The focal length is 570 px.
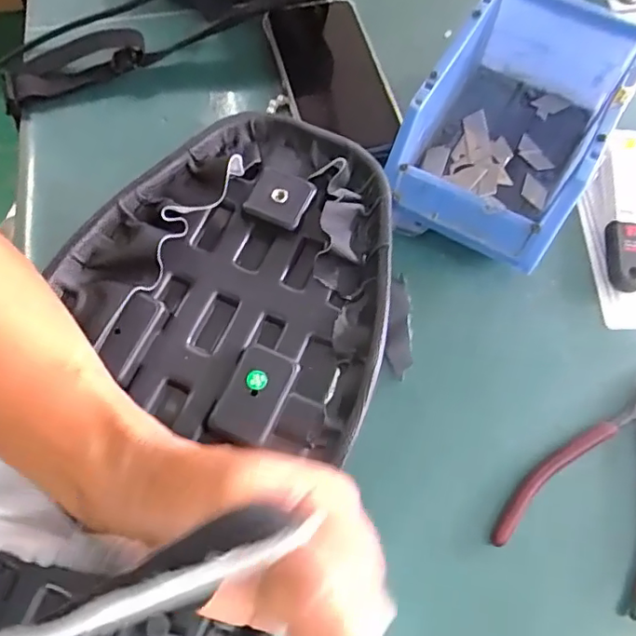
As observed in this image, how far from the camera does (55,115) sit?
0.466 metres

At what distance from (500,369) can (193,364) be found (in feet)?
0.666

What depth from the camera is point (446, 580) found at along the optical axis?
0.346 meters

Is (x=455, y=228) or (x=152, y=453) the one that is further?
(x=455, y=228)

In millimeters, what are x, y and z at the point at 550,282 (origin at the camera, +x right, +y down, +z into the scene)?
(162, -25, 403)

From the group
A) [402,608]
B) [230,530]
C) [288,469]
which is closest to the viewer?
[230,530]

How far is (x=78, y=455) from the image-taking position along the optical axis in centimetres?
21.6

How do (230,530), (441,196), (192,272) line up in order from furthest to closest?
(441,196)
(192,272)
(230,530)

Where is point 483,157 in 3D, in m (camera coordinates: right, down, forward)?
(0.127, -0.123, 0.443)

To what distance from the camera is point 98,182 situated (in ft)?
1.607

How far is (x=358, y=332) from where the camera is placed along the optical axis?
0.304 m

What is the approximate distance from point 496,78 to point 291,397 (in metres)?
0.349

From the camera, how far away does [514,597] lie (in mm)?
336

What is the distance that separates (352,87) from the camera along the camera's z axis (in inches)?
24.18

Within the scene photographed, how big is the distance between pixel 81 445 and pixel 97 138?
349 mm

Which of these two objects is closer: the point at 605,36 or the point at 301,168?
the point at 301,168

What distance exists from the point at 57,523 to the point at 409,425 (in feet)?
0.692

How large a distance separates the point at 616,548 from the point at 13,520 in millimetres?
325

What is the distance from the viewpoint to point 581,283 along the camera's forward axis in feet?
1.328

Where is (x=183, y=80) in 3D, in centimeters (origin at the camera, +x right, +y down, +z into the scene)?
(-11.3, -20.0, 47.8)

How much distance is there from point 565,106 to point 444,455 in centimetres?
30.2

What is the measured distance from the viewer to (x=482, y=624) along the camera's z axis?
337 mm

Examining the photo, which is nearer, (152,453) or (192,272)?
(152,453)
